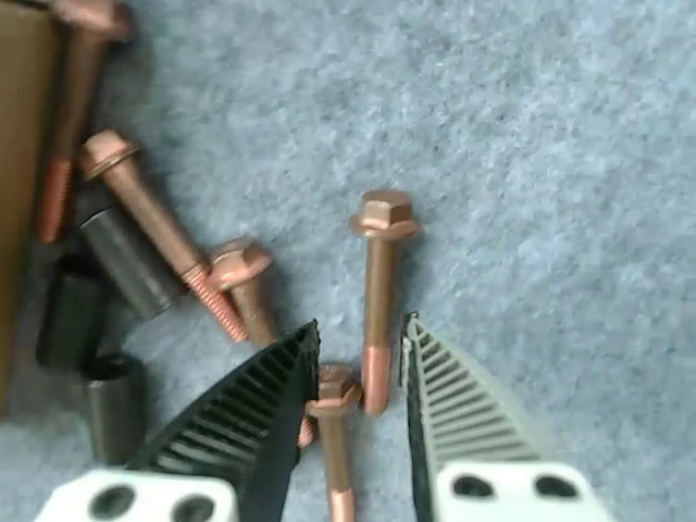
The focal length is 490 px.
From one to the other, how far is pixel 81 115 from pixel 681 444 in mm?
215

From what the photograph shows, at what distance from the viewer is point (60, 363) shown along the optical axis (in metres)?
0.16

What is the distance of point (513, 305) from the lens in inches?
6.06

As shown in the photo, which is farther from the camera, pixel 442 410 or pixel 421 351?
pixel 421 351

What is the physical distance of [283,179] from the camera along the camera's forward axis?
14.8 centimetres

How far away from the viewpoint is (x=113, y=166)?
0.448 ft

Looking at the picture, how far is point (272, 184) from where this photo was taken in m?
0.15

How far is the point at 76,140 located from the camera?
0.466 ft

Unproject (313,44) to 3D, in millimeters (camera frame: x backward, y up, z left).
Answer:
(-136, 60, 9)

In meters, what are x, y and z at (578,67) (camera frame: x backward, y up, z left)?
(-0.132, 0.052, -0.062)

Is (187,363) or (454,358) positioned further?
(187,363)

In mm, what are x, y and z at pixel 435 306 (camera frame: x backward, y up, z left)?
(-156, -15, -28)

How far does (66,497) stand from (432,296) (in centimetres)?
11.0

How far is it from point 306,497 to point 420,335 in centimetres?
9.9

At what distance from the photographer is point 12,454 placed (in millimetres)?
189

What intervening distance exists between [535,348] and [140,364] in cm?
13.2

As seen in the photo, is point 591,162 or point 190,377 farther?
point 190,377

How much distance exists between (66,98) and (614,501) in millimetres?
220

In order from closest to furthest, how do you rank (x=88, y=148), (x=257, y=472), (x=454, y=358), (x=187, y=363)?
(x=257, y=472)
(x=454, y=358)
(x=88, y=148)
(x=187, y=363)

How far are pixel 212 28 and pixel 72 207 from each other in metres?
0.07

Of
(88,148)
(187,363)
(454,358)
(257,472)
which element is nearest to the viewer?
(257,472)

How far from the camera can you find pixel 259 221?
0.499 feet

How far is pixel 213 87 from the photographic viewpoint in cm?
14.1
